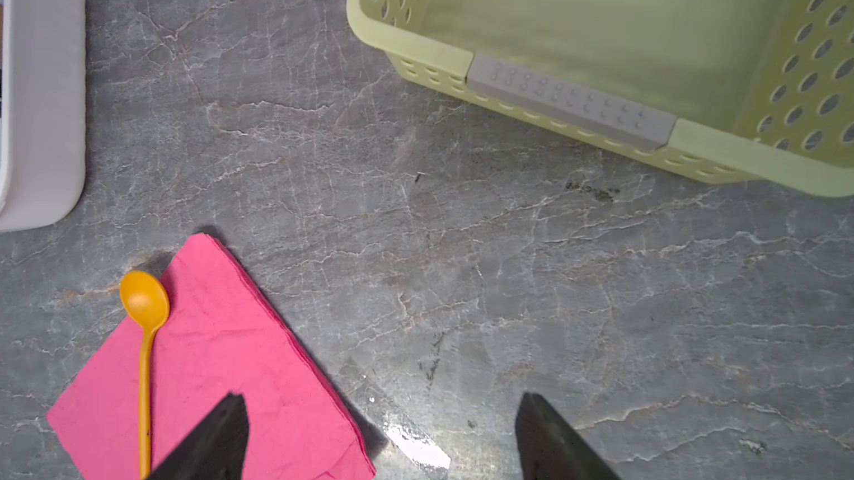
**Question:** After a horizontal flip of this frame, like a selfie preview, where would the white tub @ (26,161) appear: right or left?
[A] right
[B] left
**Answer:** [A]

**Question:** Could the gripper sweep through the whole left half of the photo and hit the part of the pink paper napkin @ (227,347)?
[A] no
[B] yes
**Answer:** [B]

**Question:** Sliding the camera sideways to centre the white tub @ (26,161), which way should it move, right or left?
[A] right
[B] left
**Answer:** [B]

